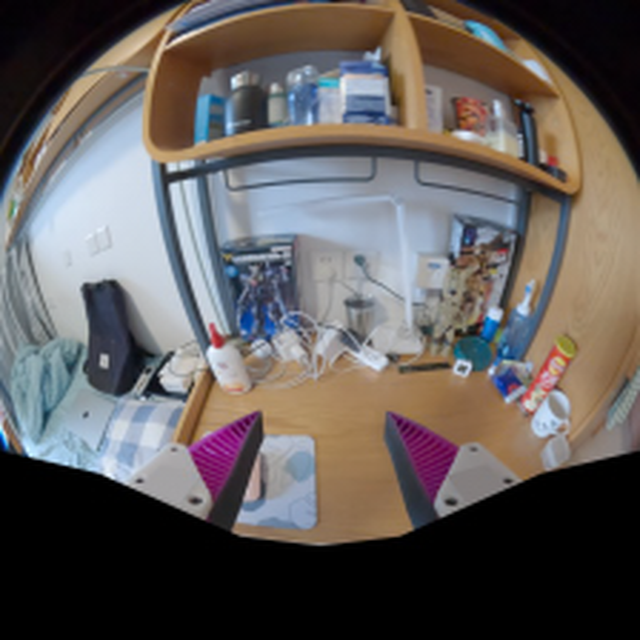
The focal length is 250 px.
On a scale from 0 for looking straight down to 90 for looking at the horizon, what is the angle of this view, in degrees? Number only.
54
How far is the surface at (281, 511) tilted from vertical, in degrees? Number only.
89
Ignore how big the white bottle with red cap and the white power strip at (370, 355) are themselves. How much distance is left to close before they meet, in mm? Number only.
268
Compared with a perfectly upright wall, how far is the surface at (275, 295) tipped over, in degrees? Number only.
1
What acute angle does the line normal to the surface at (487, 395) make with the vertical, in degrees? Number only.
0
